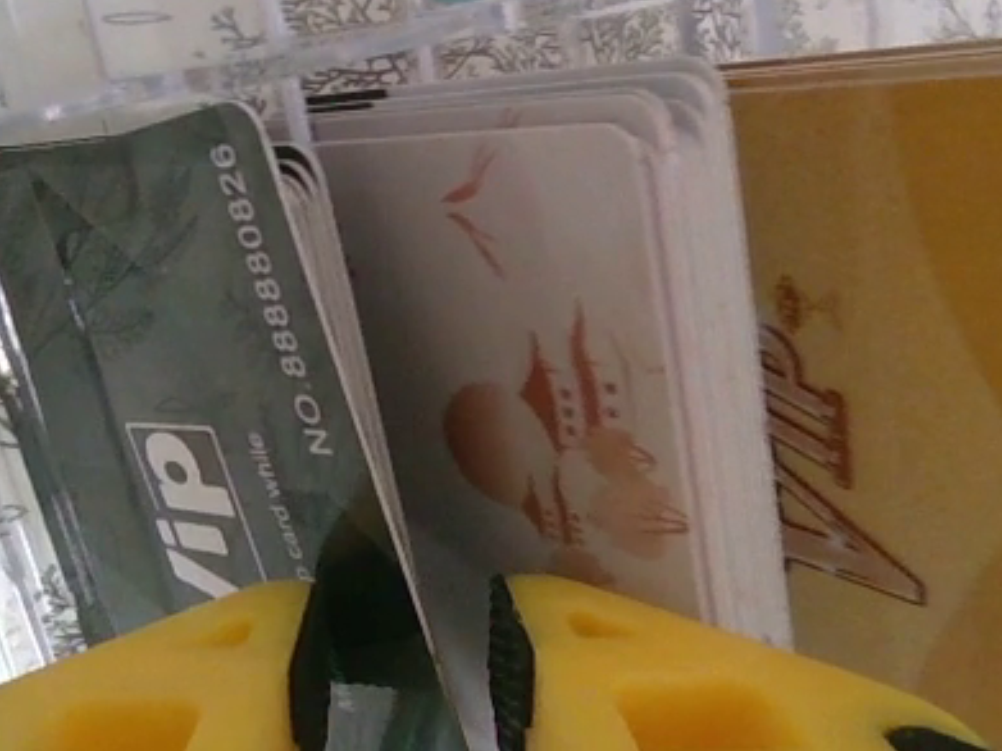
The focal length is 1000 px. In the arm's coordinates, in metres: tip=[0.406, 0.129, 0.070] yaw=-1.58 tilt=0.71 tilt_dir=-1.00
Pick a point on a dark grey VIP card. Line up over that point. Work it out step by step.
Dark grey VIP card: pixel (149, 372)
Spot straight below the gripper: (412, 624)
Error right in the picture ≈ -0.017 m
Error up in the picture ≈ 0.023 m
Picture right, in the arm's axes = (cos(yaw), sin(yaw)) = (cos(-1.58), sin(-1.58)) = (-0.009, -1.000)
Picture up, in the arm's axes = (-sin(yaw), cos(yaw)) = (1.000, -0.009)
Move = error right · picture right + error up · picture up = -0.017 · (-0.009, -1.000) + 0.023 · (1.000, -0.009) = (0.023, 0.017) m
Target = tip + move = (0.406, 0.129) + (0.023, 0.017) = (0.429, 0.146) m
Distance to move = √(0.023² + 0.017²) = 0.029 m
Already lined up (within 0.02 m)? 0.029 ≥ 0.02, so no
